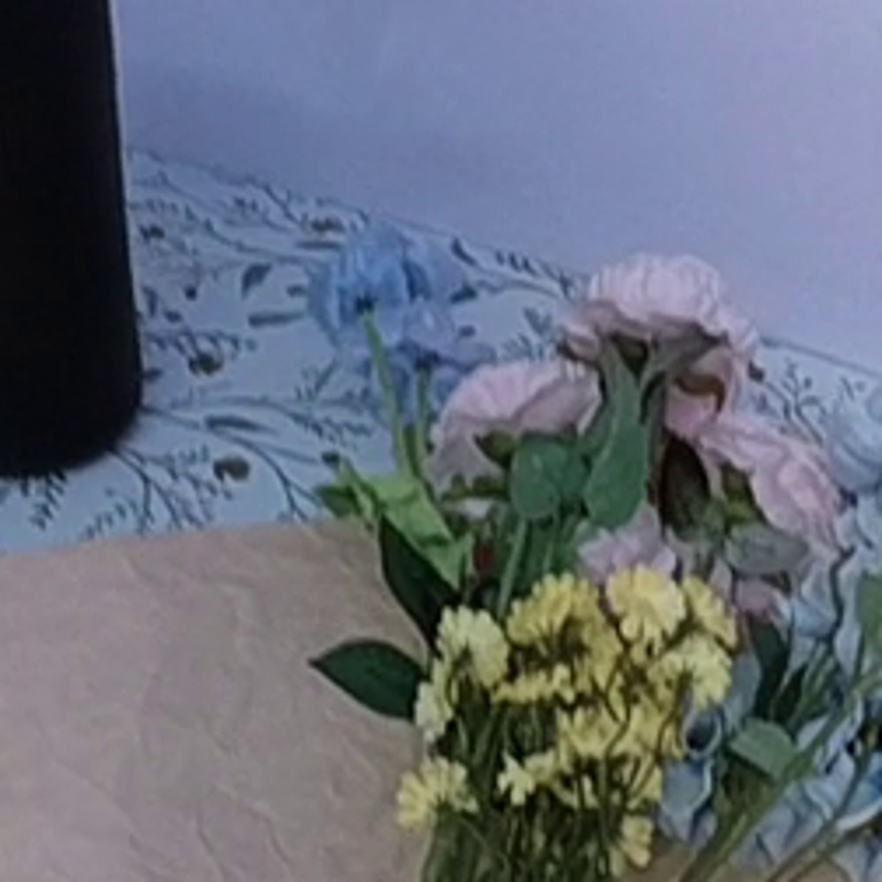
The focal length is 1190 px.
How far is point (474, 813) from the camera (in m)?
0.301
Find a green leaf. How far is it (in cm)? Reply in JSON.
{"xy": [376, 673], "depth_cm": 33.5}
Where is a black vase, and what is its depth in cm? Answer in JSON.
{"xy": [12, 239], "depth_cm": 37.4}
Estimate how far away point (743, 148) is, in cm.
56.1
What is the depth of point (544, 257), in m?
0.629
